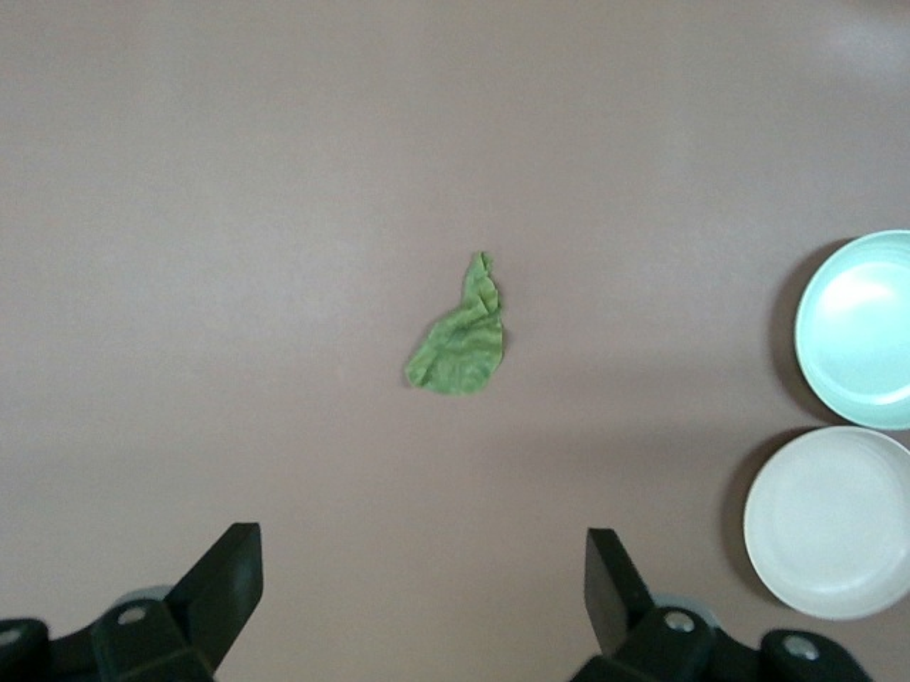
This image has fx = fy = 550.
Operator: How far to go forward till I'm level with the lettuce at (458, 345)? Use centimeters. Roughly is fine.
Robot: About 40 cm
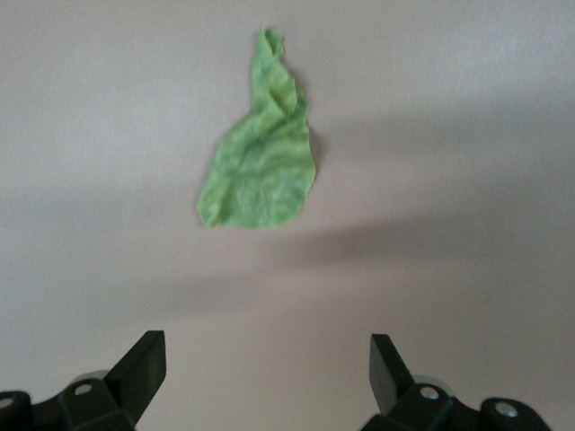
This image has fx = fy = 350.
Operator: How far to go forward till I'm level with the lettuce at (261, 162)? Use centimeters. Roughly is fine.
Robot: About 11 cm
